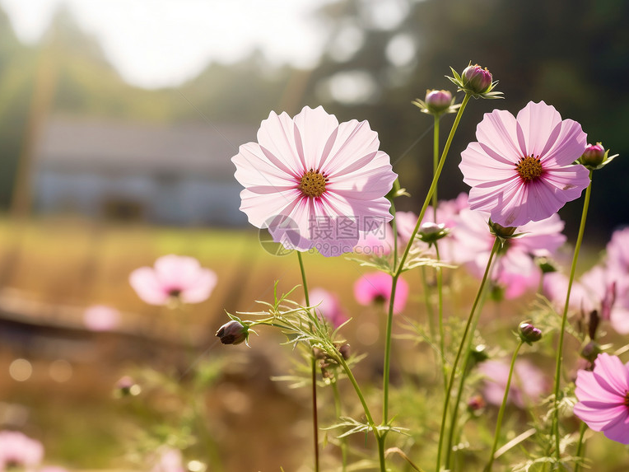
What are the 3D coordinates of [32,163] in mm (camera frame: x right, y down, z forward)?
(-5530, -1421, 11742)

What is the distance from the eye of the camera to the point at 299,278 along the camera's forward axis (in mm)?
4400

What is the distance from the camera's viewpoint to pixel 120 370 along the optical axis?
2645mm

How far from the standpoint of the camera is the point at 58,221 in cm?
944

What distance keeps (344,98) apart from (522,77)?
7.16 ft

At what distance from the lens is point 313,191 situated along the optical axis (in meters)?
0.43

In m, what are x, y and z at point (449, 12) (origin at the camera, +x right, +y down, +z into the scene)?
(1.60, -2.65, 7.05)

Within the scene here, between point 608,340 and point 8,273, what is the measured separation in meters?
4.79

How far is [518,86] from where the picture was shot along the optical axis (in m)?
5.62

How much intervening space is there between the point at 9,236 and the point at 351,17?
5.15m

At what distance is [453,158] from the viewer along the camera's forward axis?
5.36 m

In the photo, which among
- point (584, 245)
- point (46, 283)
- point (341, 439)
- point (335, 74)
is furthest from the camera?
point (335, 74)

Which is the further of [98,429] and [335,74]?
[335,74]

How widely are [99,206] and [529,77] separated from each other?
299 inches

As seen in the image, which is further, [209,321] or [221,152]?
[221,152]

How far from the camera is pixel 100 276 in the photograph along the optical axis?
498 cm

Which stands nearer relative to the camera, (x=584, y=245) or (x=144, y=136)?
(x=584, y=245)

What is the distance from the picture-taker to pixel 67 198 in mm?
10679

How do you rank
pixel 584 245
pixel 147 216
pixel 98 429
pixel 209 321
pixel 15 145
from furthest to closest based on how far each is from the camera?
pixel 15 145, pixel 147 216, pixel 584 245, pixel 209 321, pixel 98 429

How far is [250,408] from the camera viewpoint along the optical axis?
7.24ft

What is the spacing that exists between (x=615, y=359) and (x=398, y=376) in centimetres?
191

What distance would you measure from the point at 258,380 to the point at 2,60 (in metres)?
13.1

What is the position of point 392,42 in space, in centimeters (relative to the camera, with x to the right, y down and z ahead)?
(93, -232, 711)
